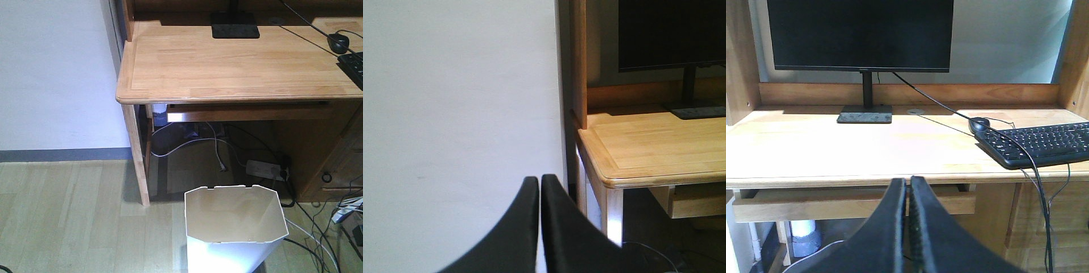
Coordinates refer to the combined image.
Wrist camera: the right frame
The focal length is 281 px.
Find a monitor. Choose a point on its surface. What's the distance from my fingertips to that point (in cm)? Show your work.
Where the fingertips would meet: pixel (910, 197), depth ≈ 12.0 cm
Monitor: pixel (862, 33), depth ≈ 84.5 cm
Ahead = object depth - fingertip depth = 84.5 - 12.0 = 72.5 cm
Right of the fingertips ≈ -14.2 cm
Down from the fingertips ≈ -30.9 cm
Total distance = √(ahead² + right² + down²) = √(72.5² + (-14.2)² + (-30.9)²) = 80.1 cm
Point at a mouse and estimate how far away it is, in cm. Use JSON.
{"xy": [979, 124], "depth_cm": 83.9}
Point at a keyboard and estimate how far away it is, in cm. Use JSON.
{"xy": [1043, 142], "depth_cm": 72.3}
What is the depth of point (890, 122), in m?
0.90
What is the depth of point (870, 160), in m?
0.66
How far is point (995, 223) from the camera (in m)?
0.75
